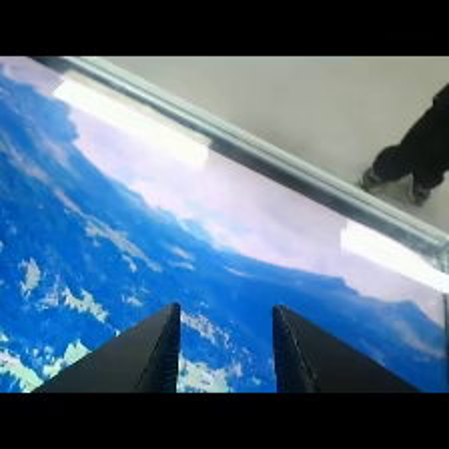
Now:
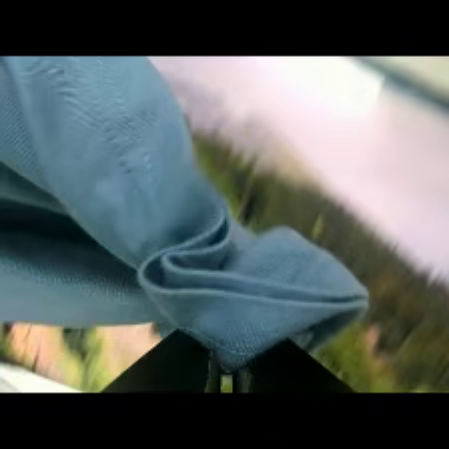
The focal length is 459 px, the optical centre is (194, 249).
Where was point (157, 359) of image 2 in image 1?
on the gripper
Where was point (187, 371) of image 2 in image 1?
on the gripper
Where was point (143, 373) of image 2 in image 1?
on the gripper
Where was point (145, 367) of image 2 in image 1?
on the gripper
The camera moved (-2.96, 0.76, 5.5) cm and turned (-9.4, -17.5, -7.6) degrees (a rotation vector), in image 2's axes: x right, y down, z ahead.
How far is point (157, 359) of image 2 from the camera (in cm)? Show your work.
Match in image 1: it moves with the camera, so can't triangulate
Depth by eye ≈ 11.7 cm
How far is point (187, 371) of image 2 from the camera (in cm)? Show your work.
Match in image 1: it moves with the camera, so can't triangulate
Depth by eye ≈ 11.4 cm
